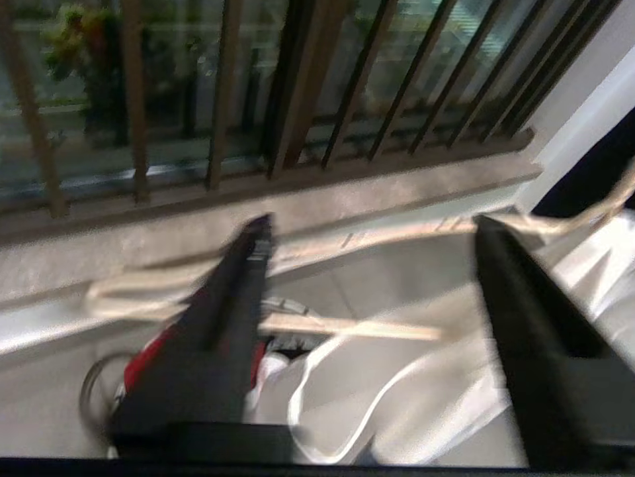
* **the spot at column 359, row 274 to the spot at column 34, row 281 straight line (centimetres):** 79
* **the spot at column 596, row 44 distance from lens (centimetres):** 106
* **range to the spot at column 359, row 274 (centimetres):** 124
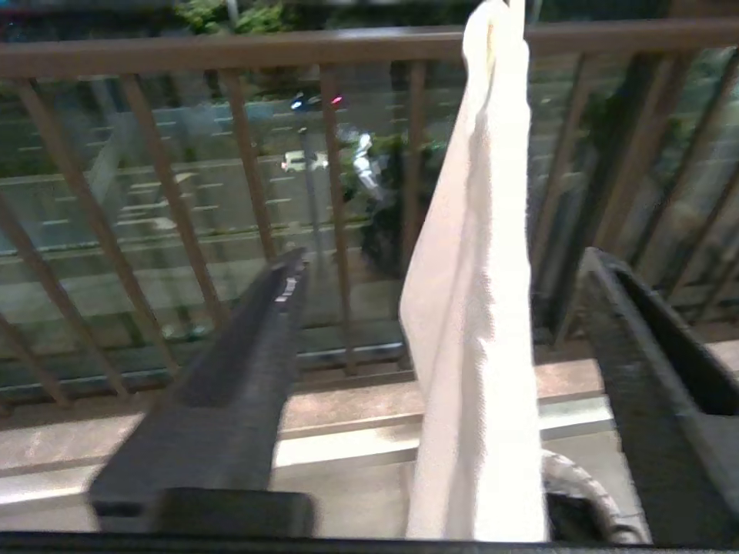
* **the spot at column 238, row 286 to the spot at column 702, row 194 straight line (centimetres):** 95
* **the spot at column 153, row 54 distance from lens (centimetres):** 65
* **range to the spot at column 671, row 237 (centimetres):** 104
